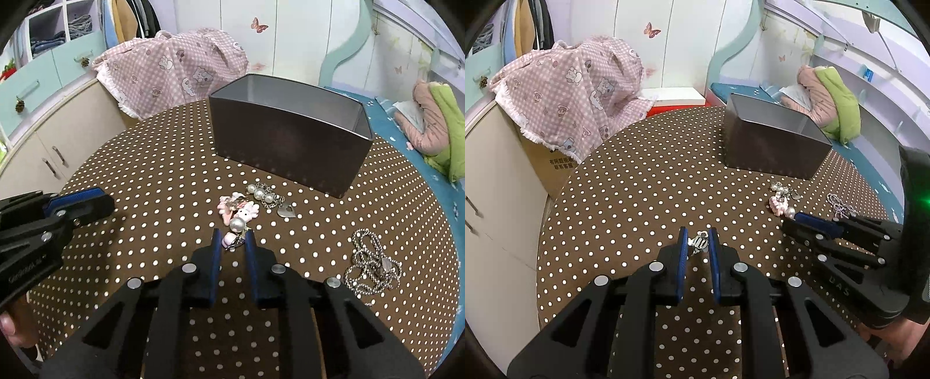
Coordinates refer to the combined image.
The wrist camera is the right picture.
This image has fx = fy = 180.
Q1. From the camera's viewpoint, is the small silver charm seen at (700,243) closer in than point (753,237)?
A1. Yes.

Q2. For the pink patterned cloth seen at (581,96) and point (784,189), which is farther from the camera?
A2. The pink patterned cloth seen at (581,96).

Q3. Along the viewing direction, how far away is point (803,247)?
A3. 15.9 cm.

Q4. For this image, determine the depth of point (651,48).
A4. 100.0 cm.

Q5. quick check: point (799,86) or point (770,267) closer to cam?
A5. Point (770,267).

